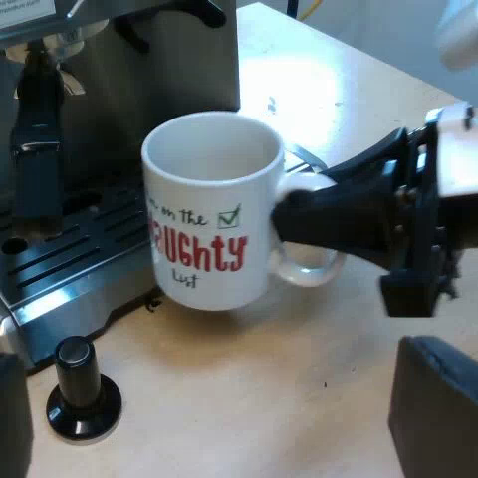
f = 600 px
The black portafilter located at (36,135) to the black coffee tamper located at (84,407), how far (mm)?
182
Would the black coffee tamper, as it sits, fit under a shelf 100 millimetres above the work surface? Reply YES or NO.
YES
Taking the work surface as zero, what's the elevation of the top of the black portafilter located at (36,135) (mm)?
202
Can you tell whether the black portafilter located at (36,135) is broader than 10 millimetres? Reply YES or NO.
YES
